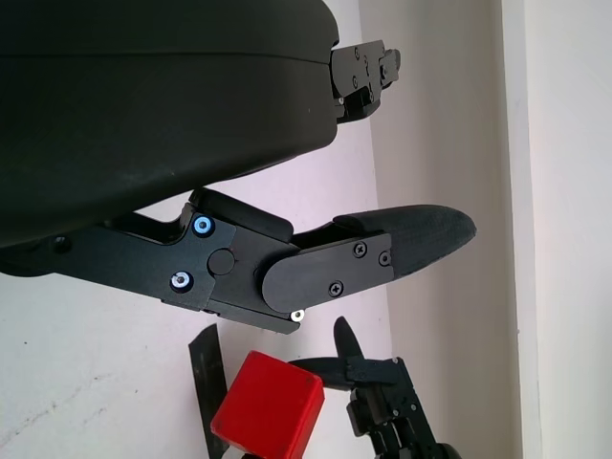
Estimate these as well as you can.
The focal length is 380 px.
Prompt: Give me the depth of pixel (464,36). [inches] Number only.
Response: 11.7

Prompt: Give me the depth of pixel (473,96). [inches] Number only.
Response: 12.0

Prompt: Give me the depth of pixel (511,289). [inches] Number only.
Response: 12.8

Prompt: Give me the depth of pixel (514,388). [inches] Number only.
Response: 13.9

Prompt: Give me the depth of pixel (386,128). [inches] Number only.
Response: 13.5

Prompt: Give me the depth of pixel (475,368). [inches] Number only.
Response: 14.7

Prompt: Length of the straight line joining pixel (511,289) and pixel (128,374)? [inches] Number only.
Response: 12.2

Prompt: What is the distance between the camera and pixel (128,374)? [inches] Number only.
Response: 5.1

